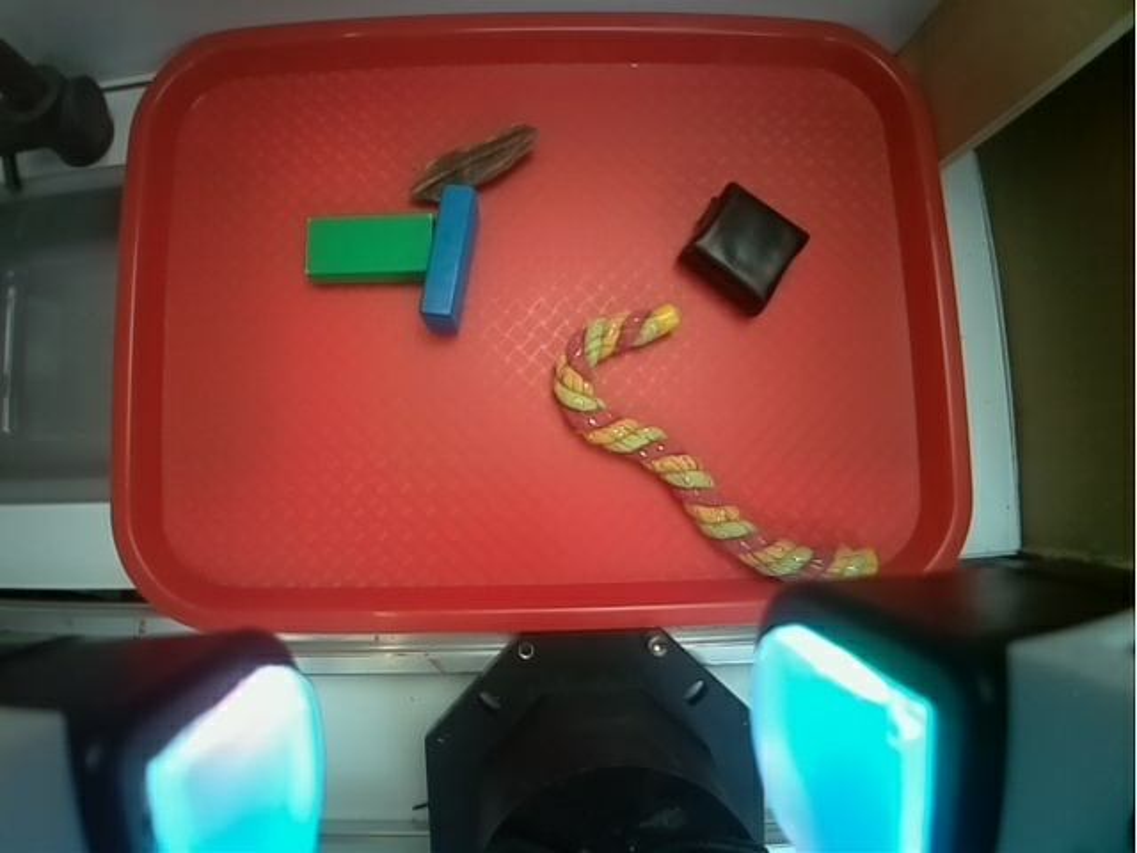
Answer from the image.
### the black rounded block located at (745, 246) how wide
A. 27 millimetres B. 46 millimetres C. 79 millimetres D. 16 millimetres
B. 46 millimetres

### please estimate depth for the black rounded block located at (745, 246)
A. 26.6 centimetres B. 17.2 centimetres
A. 26.6 centimetres

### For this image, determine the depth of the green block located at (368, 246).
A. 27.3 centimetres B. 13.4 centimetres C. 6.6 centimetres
A. 27.3 centimetres

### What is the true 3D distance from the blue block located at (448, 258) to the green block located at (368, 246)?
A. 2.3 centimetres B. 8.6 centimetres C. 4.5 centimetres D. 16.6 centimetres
C. 4.5 centimetres

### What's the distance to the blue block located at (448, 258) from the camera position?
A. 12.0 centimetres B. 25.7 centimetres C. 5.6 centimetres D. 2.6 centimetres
B. 25.7 centimetres

